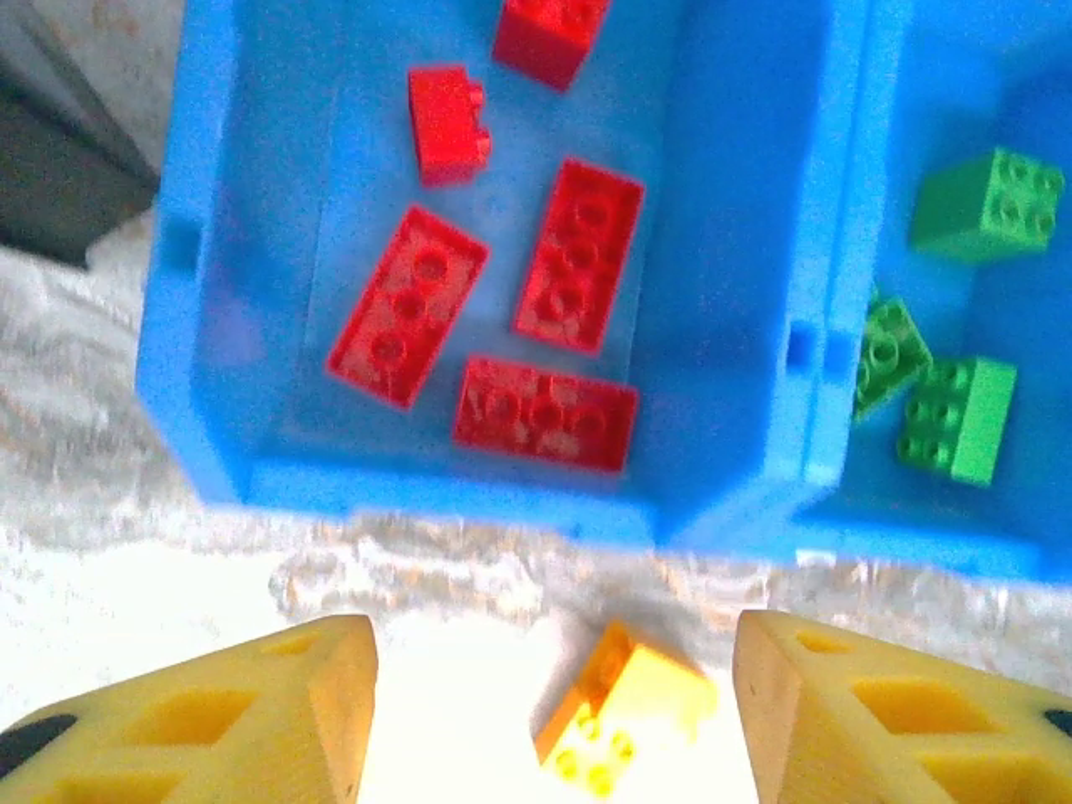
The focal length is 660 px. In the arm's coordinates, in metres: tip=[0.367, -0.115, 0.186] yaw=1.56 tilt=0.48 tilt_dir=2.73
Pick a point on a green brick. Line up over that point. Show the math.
Green brick: pixel (958, 406)
Where the gripper would land: (481, 512)
Gap right in the image: about 0.193 m
Gap up in the image: about 0.031 m
Image right, in the arm's axes = (cos(yaw), sin(yaw)) = (cos(1.56), sin(1.56)) = (0.011, 1.000)
Image up, in the arm's axes = (-sin(yaw), cos(yaw)) = (-1.000, 0.011)
Move = gap right * image right + gap up * image up = 0.193 * (0.011, 1.000) + 0.031 * (-1.000, 0.011) = (-0.029, 0.193) m
Target = tip + move = (0.367, -0.115) + (-0.029, 0.193) = (0.338, 0.078) m
Length of the move = sqrt((-0.029)^2 + 0.193^2) = 0.195 m
Lined up already (within 0.02 m)? 0.195 >= 0.02, so no
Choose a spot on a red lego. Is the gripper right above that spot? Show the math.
Red lego: pixel (386, 352)
Where the gripper would land: (481, 512)
Gap right in the image: about -0.031 m
Gap up in the image: about 0.052 m
Image right, in the arm's axes = (cos(yaw), sin(yaw)) = (cos(1.56), sin(1.56)) = (0.011, 1.000)
Image up, in the arm's axes = (-sin(yaw), cos(yaw)) = (-1.000, 0.011)
Move = gap right * image right + gap up * image up = -0.031 * (0.011, 1.000) + 0.052 * (-1.000, 0.011) = (-0.052, -0.030) m
Target = tip + move = (0.367, -0.115) + (-0.052, -0.030) = (0.315, -0.145) m
Length of the move = sqrt((-0.052)^2 + (-0.030)^2) = 0.060 m
Lined up (within 0.02 m)? 0.060 >= 0.02, so no
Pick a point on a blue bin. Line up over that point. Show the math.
Blue bin: pixel (779, 126)
Where the gripper would land: (481, 512)
Gap right in the image: about 0.079 m
Gap up in the image: about 0.110 m
Image right, in the arm's axes = (cos(yaw), sin(yaw)) = (cos(1.56), sin(1.56)) = (0.011, 1.000)
Image up, in the arm's axes = (-sin(yaw), cos(yaw)) = (-1.000, 0.011)
Move = gap right * image right + gap up * image up = 0.079 * (0.011, 1.000) + 0.110 * (-1.000, 0.011) = (-0.109, 0.080) m
Target = tip + move = (0.367, -0.115) + (-0.109, 0.080) = (0.258, -0.035) m
Length of the move = sqrt((-0.109)^2 + 0.080^2) = 0.135 m
Lined up already (within 0.02 m)? 0.135 >= 0.02, so no
